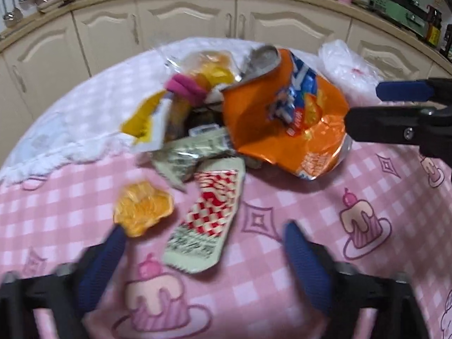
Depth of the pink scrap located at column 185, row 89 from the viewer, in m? The depth is 0.138 meters.
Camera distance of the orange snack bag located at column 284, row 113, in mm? It's roughly 146 millimeters from the lens.
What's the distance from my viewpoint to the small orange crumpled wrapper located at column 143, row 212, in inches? 5.0 inches, roughly.
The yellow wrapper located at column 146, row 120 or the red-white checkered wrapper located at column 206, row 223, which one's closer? It looks like the red-white checkered wrapper is nearer.
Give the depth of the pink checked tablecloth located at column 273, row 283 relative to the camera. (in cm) Approximately 10.6 centimeters.
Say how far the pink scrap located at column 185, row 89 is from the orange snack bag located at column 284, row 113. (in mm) Looks like 72 millimeters.
